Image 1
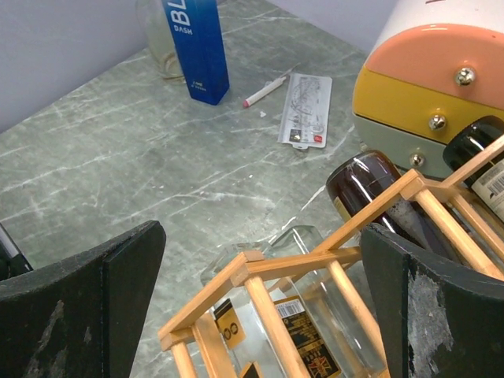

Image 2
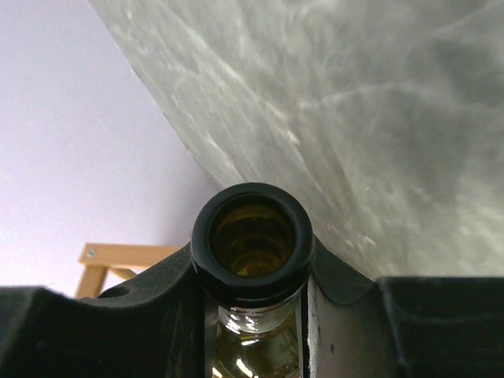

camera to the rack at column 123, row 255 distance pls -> 0.311 metres.
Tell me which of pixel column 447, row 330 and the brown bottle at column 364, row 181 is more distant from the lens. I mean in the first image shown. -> The brown bottle at column 364, row 181.
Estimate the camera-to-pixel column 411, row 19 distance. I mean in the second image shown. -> 0.084 metres.
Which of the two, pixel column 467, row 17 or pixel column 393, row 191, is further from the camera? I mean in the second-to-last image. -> Pixel column 467, row 17.
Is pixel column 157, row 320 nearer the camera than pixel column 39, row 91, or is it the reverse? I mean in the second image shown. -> Pixel column 157, row 320.
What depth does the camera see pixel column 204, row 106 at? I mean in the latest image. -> 0.314 metres.
